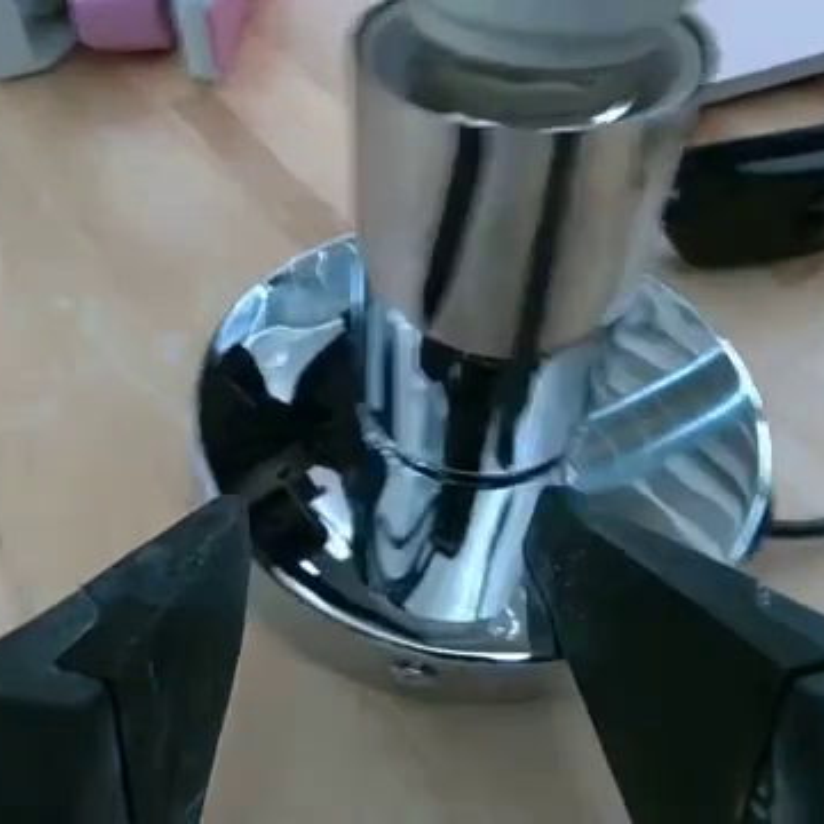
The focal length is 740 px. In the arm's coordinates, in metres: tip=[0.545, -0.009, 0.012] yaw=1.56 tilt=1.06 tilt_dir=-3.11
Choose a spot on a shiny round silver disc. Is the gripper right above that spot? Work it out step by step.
Shiny round silver disc: at (282, 442)
Where the gripper would land: (403, 558)
Offset right in the image: about -0.019 m
Offset up in the image: about 0.022 m
Image right, in the arm's axes = (cos(yaw), sin(yaw)) = (cos(1.56), sin(1.56)) = (0.011, 1.000)
Image up, in the arm's axes = (-sin(yaw), cos(yaw)) = (-1.000, 0.011)
Move = offset right * image right + offset up * image up = -0.019 * (0.011, 1.000) + 0.022 * (-1.000, 0.011) = (-0.022, -0.019) m
Goal = tip + move = (0.545, -0.009) + (-0.022, -0.019) = (0.523, -0.028) m
Length of the move = sqrt((-0.022)^2 + (-0.019)^2) = 0.029 m
Lined up (within 0.02 m)? 0.029 >= 0.02, so no
